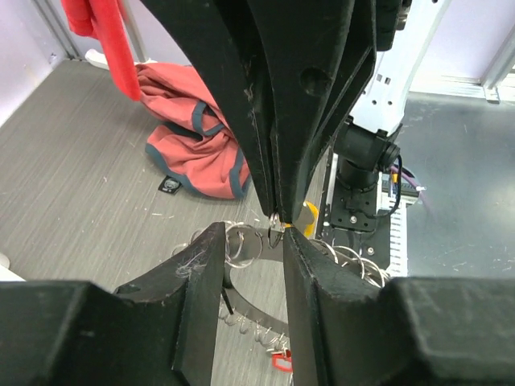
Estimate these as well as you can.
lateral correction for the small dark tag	Left 153 millimetres
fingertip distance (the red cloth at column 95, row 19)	449 millimetres
